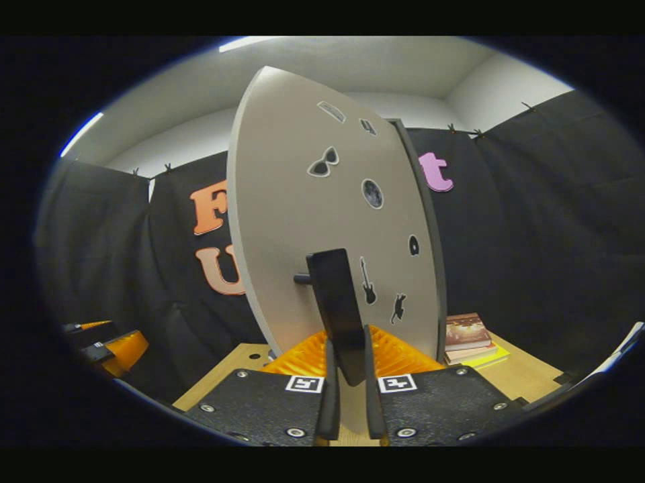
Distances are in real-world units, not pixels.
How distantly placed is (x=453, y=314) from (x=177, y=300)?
1499 mm

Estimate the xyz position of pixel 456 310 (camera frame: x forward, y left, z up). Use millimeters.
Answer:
(932, -715, -426)

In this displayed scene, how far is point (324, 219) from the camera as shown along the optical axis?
0.482 ft

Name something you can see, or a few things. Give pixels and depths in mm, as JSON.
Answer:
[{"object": "door", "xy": [295, 221], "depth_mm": 129}]

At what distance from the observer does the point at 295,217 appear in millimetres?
130

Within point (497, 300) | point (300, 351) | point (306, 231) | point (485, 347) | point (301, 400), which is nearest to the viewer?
point (301, 400)

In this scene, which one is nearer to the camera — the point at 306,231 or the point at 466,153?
the point at 306,231

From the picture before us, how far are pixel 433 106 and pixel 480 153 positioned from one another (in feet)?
3.757

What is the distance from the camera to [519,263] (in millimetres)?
851

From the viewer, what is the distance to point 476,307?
0.912 meters

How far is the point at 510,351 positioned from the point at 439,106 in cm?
252.2

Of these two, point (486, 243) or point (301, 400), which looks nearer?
point (301, 400)

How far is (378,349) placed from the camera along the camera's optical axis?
0.319 ft

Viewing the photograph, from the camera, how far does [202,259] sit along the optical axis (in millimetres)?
975

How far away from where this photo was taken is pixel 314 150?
0.151 metres

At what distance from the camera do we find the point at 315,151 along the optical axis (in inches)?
5.96

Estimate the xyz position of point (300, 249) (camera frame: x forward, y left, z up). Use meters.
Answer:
(0.128, 0.013, -0.005)

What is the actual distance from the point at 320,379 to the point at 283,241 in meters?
0.083
